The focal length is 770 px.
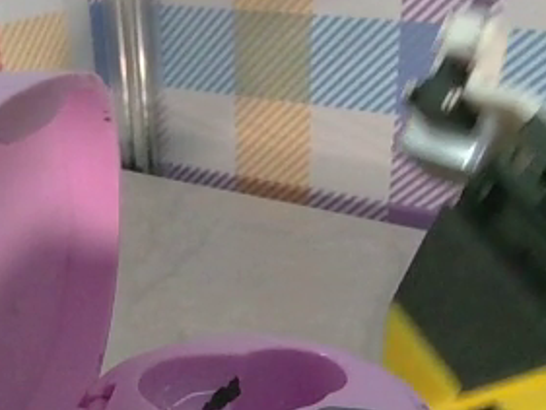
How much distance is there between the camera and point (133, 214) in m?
0.71

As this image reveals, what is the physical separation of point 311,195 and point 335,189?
0.094 ft

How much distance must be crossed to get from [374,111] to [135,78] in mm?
266

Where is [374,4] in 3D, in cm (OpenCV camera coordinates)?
(9.2, -18.2, 70.9)

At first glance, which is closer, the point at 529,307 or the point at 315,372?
the point at 315,372

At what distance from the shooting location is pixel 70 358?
93 mm

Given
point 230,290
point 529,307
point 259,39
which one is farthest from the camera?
point 259,39

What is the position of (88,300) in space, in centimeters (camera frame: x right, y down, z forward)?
(-2.4, 1.2, 9.6)

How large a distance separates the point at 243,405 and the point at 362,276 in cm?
50.1

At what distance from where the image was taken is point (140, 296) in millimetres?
562

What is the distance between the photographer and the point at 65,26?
2.501 ft

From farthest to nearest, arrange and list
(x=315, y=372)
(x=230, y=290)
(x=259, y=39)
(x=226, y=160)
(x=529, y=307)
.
1. (x=226, y=160)
2. (x=259, y=39)
3. (x=230, y=290)
4. (x=529, y=307)
5. (x=315, y=372)

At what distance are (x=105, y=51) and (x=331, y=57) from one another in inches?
9.72

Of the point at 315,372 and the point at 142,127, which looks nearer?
the point at 315,372

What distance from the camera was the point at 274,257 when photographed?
62.2cm

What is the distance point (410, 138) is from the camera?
0.29 metres

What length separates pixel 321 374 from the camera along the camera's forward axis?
0.09 meters

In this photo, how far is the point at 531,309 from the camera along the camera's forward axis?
21.0 cm

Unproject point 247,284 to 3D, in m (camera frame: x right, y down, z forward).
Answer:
(-0.020, 0.061, 0.578)

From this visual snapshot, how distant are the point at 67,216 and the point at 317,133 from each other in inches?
27.45

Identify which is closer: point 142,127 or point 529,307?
point 529,307

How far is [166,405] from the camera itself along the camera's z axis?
0.294 feet
